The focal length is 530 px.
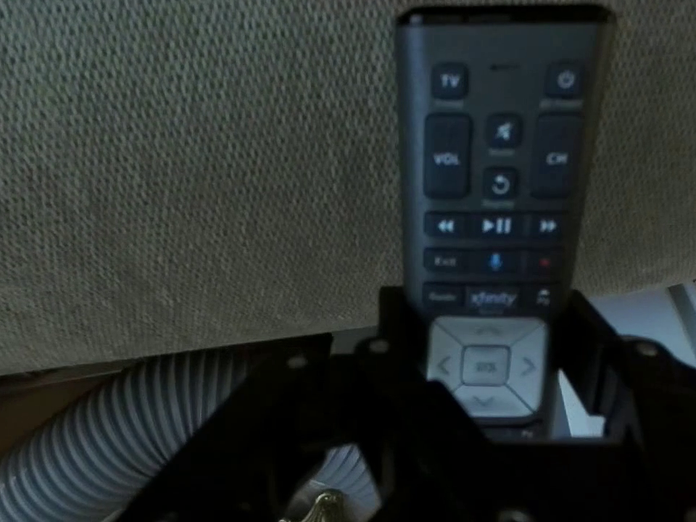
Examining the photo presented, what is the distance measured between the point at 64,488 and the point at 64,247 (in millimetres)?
420

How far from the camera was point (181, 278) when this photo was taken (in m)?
0.23

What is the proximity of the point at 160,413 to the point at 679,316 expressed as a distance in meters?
0.47

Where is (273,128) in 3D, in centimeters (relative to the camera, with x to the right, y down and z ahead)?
(-2.7, -4.8, 19.6)

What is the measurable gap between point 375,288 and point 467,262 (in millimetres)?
113

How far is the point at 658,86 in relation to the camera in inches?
7.90

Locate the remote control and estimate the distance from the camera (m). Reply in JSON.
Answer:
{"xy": [499, 167], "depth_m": 0.126}

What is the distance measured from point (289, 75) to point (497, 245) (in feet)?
0.33

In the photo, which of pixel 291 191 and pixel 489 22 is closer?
pixel 489 22

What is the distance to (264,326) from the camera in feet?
0.89

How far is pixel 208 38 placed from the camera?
0.606ft

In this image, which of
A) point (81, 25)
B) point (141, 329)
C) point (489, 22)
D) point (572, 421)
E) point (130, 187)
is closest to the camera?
point (489, 22)

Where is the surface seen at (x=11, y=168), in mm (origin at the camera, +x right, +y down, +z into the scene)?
(-119, -33, 196)

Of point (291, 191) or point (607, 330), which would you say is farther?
point (291, 191)

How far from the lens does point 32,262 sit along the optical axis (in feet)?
0.72

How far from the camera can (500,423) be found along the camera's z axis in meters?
0.15

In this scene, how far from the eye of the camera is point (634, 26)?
0.19 meters

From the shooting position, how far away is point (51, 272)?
0.22m
